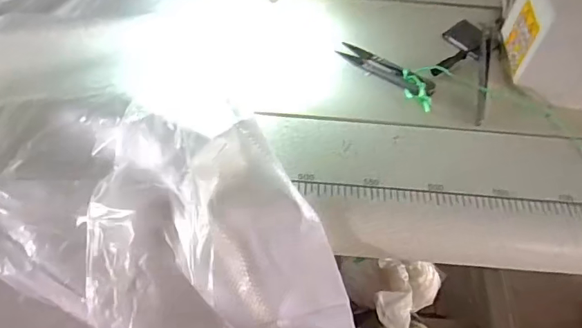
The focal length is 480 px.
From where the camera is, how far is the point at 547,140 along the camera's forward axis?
0.405 m

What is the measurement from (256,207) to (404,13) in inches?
10.85

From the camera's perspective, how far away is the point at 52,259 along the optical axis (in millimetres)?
342

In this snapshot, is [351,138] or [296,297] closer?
[296,297]

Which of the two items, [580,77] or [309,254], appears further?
[580,77]

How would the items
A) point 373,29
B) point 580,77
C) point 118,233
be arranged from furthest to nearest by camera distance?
point 373,29 > point 580,77 > point 118,233

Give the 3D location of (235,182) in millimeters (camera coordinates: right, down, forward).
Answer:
(-42, 14, 357)

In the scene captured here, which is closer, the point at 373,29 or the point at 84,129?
the point at 84,129

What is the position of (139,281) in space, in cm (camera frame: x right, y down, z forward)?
(-11.1, 8.7, 35.1)

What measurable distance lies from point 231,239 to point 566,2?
30.6 cm

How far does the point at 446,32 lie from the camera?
0.470 meters

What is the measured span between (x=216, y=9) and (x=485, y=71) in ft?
0.849

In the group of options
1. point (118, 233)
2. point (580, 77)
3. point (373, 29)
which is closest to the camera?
point (118, 233)

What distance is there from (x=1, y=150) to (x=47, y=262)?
0.305 ft

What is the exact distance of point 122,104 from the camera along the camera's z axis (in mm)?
359

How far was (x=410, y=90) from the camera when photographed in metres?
0.421

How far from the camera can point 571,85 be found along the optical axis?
40.3cm

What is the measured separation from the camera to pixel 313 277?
0.347 m

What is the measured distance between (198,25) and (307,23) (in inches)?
4.16

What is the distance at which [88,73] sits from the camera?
0.402 metres

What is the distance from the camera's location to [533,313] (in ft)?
3.322

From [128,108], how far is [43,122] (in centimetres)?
7.0

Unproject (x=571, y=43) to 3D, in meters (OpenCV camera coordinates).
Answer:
(0.219, -0.094, 0.371)
